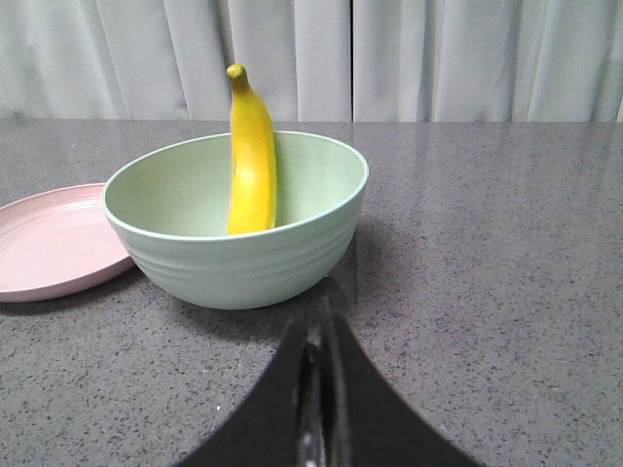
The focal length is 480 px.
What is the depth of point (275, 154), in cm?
45.0
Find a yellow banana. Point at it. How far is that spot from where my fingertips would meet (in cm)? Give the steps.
Where the fingertips would meet: at (320, 353), depth ≈ 11.7 cm
Yellow banana: at (252, 156), depth ≈ 40.8 cm
Forward = object depth - fingertip depth = 40.8 - 11.7 = 29.1 cm
Right of the fingertips ≈ -5.1 cm
Down from the fingertips ≈ -8.8 cm
Straight-line distance = sqrt(forward^2 + right^2 + down^2) = sqrt(29.1^2 + (-5.1)^2 + (-8.8)^2) = 30.8 cm
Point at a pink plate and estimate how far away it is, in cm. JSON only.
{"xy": [49, 244], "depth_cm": 47.2}
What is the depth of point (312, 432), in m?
0.087
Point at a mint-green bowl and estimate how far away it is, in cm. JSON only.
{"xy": [238, 252], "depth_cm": 28.6}
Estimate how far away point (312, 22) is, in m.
0.716
